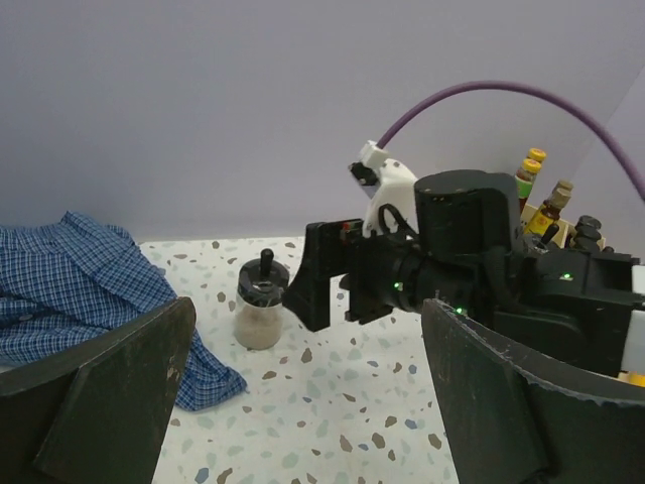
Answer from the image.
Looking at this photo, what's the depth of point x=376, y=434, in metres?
0.464
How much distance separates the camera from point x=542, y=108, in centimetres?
73.8
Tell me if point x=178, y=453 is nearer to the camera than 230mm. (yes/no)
no
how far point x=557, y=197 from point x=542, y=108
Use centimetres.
17.2
